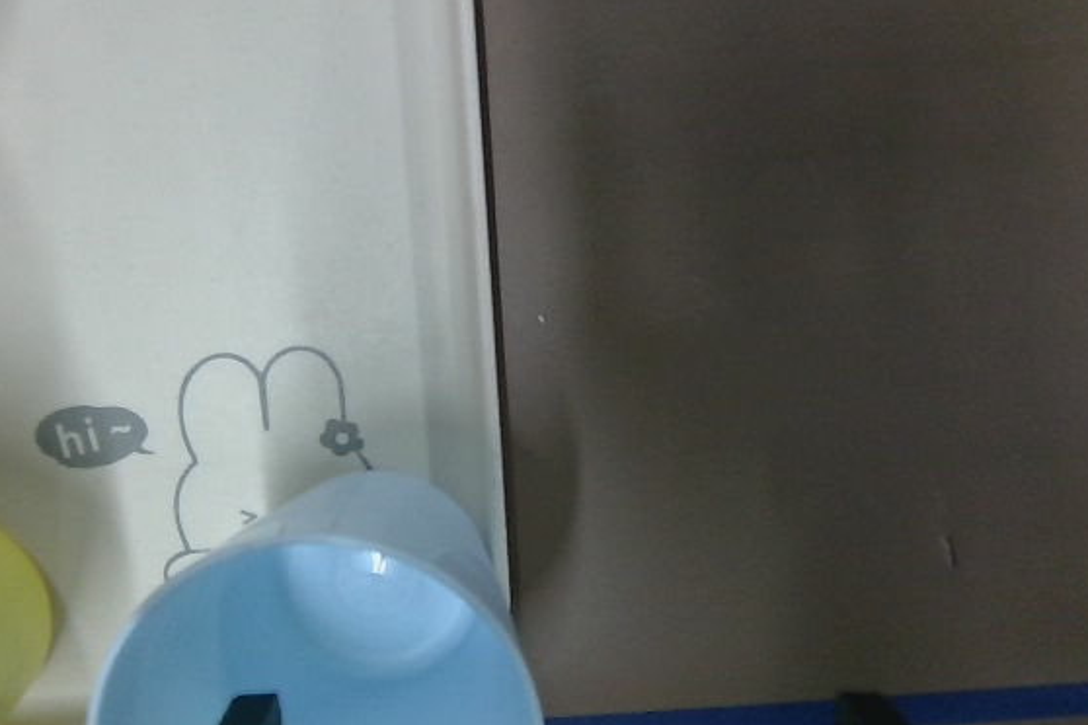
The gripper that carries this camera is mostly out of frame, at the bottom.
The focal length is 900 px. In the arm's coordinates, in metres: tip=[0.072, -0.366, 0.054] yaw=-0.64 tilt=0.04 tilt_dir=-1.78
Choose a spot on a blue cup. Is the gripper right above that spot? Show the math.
Blue cup: pixel (355, 607)
Spot straight below the gripper: (544, 585)
Error right in the picture ≈ -0.045 m
Error up in the picture ≈ -0.003 m
Picture right, in the arm's axes = (cos(yaw), sin(yaw)) = (cos(-0.64), sin(-0.64)) = (0.802, -0.597)
Picture up, in the arm's axes = (-sin(yaw), cos(yaw)) = (0.597, 0.802)
Move = error right × picture right + error up × picture up = -0.045 × (0.802, -0.597) + (-0.003) × (0.597, 0.802) = (-0.038, 0.024) m
Goal = tip + move = (0.072, -0.366) + (-0.038, 0.024) = (0.034, -0.342) m
Length of the move = √((-0.038)² + 0.024²) = 0.045 m
Lined up (within 0.02 m)? 0.045 ≥ 0.02, so no
